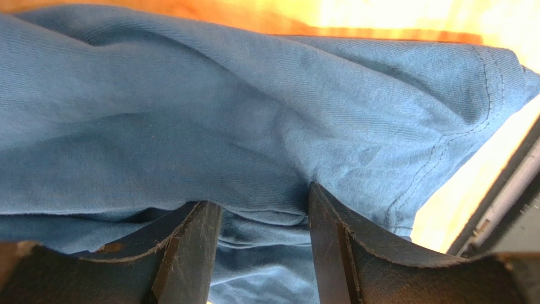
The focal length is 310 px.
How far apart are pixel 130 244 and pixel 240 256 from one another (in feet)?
0.33

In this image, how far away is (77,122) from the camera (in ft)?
0.37

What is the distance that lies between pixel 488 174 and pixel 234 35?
169 mm

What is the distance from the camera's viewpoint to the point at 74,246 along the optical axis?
131 mm

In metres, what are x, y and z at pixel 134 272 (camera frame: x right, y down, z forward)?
(-0.023, 0.021, 0.052)

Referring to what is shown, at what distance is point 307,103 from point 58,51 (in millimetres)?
85

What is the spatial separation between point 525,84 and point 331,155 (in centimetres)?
8.4

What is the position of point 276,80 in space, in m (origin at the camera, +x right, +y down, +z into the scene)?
(0.002, -0.026, 0.111)

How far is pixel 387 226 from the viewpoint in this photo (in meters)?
0.17

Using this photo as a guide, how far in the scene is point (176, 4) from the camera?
0.324ft

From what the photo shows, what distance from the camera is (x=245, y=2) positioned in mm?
101

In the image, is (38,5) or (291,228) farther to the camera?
(291,228)

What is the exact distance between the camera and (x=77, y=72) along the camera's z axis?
9.8 cm

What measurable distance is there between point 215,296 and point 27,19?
16.4 cm

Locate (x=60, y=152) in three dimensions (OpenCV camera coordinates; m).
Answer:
(-0.082, 0.000, 0.117)

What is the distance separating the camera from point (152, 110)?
4.55 inches

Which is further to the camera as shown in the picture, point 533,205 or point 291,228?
point 533,205

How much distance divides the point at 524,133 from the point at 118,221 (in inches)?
8.23

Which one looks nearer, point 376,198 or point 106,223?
point 106,223

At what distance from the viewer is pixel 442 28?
117mm

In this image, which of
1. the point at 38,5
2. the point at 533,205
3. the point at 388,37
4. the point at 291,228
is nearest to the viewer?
the point at 38,5

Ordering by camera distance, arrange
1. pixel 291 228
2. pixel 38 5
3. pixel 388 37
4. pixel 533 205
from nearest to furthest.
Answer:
pixel 38 5, pixel 388 37, pixel 291 228, pixel 533 205

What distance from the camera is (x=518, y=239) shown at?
230mm
